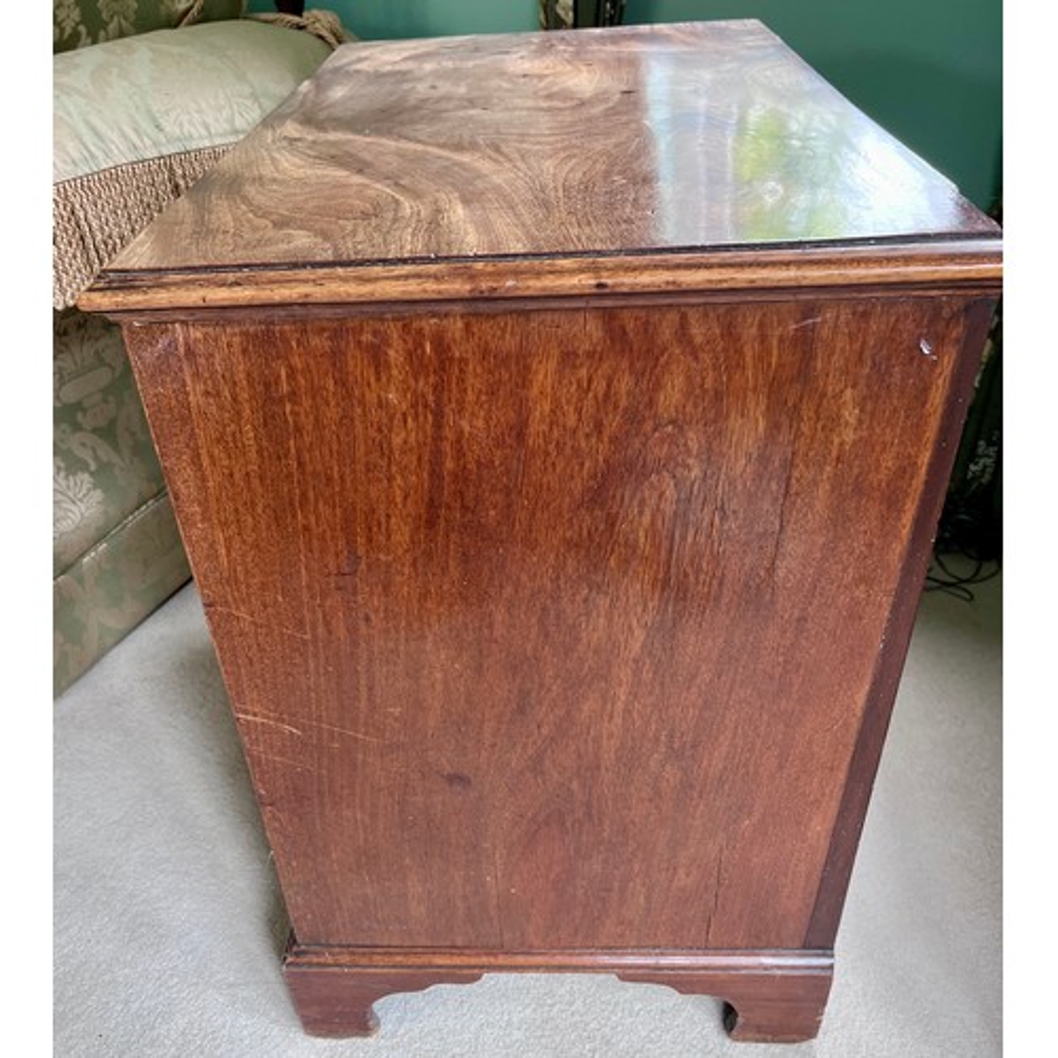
Prompt: Say whether pixel (x=312, y=754) is located less than 0.7 m from the camera that shot this. (yes/no)
Response: no

Prompt: How far off is the sofa cushion at (x=155, y=128) from whoever took this picture? No need to be exact.
Response: roughly 1.9 m

Prompt: Checking: how far is the mahogany chest of drawers from my camera right now? No need to be exact.
Response: roughly 1.3 m

Prompt: Which is further into the scene, pixel (x=652, y=862) or pixel (x=261, y=388)?
Response: pixel (x=652, y=862)

Prompt: Depth to pixel (x=295, y=862), please. No need to be exact.
Response: roughly 1.5 m

